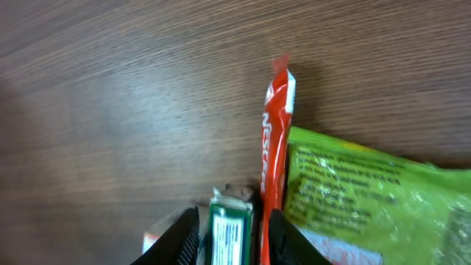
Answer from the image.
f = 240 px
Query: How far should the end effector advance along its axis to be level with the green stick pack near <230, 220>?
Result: 0.024 m
